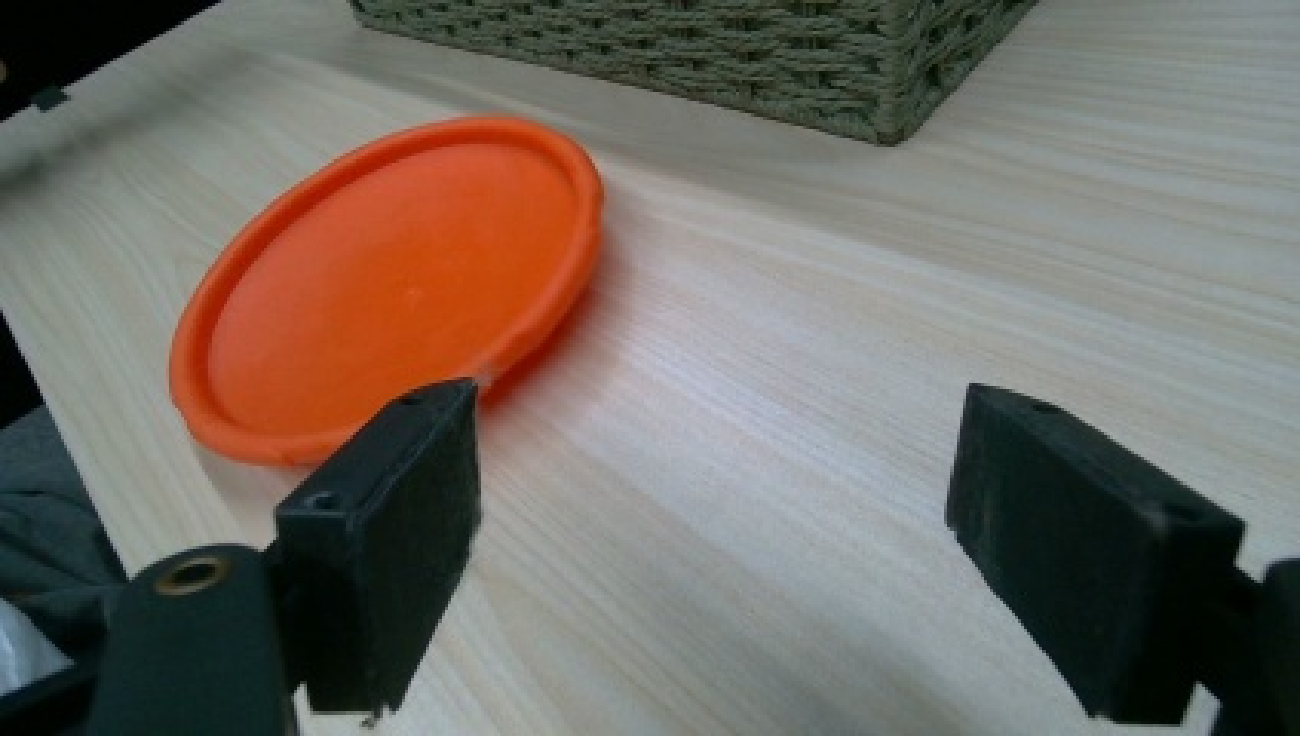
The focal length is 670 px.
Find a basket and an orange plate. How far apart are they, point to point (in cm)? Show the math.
Basket: at (847, 69), depth ≈ 21.0 cm
Orange plate: at (403, 274), depth ≈ 23.5 cm
Difference across the image ≈ 16.2 cm
Depth difference = 23.5 − 21.0 = 2.5 cm
Distance = √(difference across the image² + depth difference²) = √(16.2² + 2.5²) = 16.4 cm
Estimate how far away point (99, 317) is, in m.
0.285
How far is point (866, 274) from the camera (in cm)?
18.9
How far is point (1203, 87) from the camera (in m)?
0.201
